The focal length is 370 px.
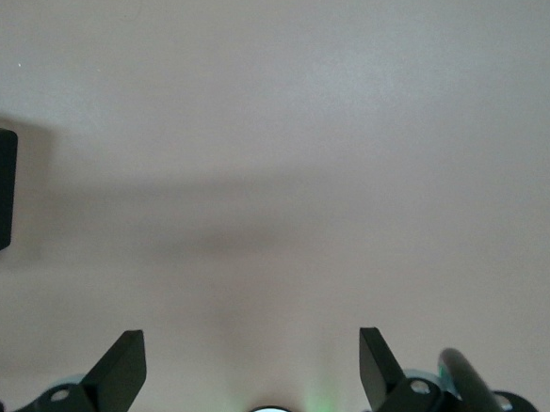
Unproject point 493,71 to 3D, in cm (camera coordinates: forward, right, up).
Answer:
(56.7, 34.5, 21.2)

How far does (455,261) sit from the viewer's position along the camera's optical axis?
641mm

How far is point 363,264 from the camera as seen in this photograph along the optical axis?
65.6 cm

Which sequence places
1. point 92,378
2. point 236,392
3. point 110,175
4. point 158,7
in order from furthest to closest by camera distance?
point 236,392 → point 110,175 → point 158,7 → point 92,378

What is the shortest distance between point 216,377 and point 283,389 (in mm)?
137

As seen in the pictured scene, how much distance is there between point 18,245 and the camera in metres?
0.706

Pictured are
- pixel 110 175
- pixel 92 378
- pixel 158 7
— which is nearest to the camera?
pixel 92 378

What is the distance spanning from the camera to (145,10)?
0.589 metres

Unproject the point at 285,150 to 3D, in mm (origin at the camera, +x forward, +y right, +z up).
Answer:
(621, 18, 96)

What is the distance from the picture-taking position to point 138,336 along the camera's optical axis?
0.494 ft

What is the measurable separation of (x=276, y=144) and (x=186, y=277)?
304 mm

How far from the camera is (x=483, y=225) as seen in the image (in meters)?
0.622

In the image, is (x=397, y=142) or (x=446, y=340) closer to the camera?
(x=397, y=142)

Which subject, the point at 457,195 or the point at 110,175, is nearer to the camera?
the point at 457,195

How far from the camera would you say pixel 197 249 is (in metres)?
0.676

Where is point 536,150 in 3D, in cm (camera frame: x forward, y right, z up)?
(58.8, 42.8, 9.2)

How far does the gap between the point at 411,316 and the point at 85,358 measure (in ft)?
2.161

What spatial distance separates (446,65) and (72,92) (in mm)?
630

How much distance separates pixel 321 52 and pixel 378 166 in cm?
21.0

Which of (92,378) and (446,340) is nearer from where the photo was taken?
(92,378)

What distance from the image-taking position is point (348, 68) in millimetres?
584

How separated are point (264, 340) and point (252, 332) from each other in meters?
0.027

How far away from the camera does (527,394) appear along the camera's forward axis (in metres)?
0.687
